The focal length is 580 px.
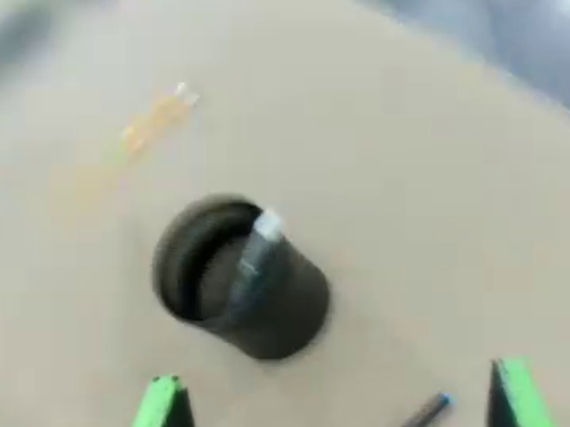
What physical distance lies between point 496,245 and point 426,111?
128 millimetres

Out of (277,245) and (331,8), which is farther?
(331,8)

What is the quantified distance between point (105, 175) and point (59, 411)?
22.6cm

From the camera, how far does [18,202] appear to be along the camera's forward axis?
0.582 m

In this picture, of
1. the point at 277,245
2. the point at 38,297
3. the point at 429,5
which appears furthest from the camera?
the point at 429,5

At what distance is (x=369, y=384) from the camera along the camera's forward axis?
0.360 m

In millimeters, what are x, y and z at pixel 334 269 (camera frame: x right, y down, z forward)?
(35, 39, 408)

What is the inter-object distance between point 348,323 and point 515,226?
132 mm

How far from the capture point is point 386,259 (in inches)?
15.57

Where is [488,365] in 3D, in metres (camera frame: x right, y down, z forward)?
(0.127, 0.095, 0.336)

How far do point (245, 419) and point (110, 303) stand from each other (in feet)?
0.539

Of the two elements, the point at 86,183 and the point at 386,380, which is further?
the point at 86,183

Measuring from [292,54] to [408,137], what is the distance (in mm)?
153

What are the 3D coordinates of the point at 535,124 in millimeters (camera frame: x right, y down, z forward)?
(186, -69, 400)

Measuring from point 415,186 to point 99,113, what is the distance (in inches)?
14.02

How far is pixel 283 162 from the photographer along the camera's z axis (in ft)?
1.537

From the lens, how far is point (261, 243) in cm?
31.4

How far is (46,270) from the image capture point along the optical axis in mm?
517

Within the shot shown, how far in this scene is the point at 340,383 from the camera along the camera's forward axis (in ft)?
1.206

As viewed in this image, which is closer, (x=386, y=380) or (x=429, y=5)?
(x=386, y=380)

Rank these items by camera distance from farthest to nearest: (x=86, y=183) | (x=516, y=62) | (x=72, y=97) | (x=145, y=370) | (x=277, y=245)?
(x=516, y=62) > (x=72, y=97) > (x=86, y=183) > (x=145, y=370) > (x=277, y=245)

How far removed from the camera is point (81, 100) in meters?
0.618

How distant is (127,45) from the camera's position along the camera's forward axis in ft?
2.082
